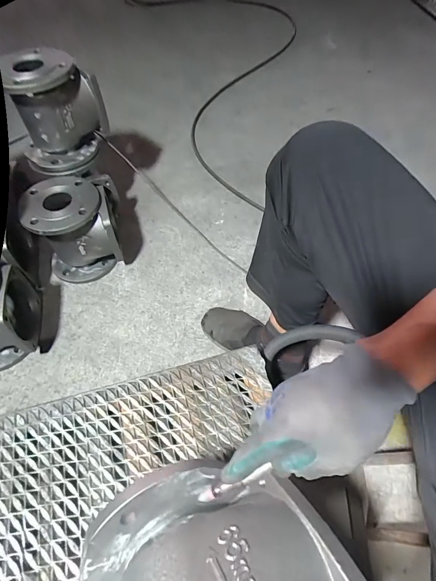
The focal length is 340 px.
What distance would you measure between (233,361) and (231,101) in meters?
0.925

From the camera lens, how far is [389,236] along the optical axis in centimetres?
40.7

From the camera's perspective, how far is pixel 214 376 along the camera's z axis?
0.534 metres

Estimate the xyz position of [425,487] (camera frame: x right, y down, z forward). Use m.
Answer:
(0.208, 0.197, 0.337)

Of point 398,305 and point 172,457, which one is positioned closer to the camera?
point 398,305

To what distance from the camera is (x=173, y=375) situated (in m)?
0.533

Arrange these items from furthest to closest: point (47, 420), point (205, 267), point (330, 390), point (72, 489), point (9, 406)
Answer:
point (205, 267)
point (9, 406)
point (47, 420)
point (72, 489)
point (330, 390)

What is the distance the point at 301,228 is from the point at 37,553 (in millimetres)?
518

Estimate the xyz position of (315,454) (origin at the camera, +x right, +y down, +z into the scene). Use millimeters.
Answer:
(79, 132, 271)

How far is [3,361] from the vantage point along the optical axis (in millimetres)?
737

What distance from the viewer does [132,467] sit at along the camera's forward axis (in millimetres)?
463

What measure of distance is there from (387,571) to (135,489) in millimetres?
494

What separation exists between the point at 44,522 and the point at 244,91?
4.094 feet

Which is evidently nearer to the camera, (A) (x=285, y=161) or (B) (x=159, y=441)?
(A) (x=285, y=161)

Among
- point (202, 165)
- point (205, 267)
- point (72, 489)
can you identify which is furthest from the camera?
point (202, 165)

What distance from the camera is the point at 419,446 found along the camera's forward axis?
34.7cm

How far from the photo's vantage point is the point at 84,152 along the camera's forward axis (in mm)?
810

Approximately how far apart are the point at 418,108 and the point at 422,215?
1137 millimetres

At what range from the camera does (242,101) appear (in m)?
1.138

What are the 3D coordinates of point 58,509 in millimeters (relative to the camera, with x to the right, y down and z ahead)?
(-208, 285, 439)

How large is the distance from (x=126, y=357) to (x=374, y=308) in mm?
538

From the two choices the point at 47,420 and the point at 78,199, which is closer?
the point at 47,420

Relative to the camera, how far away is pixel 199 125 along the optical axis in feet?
3.625
